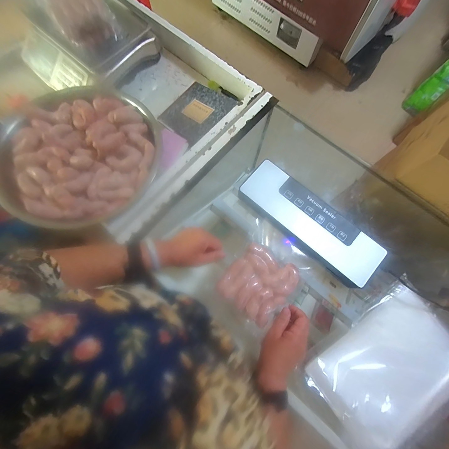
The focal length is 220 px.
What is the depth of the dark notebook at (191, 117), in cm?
66.4
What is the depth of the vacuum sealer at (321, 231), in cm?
50.8
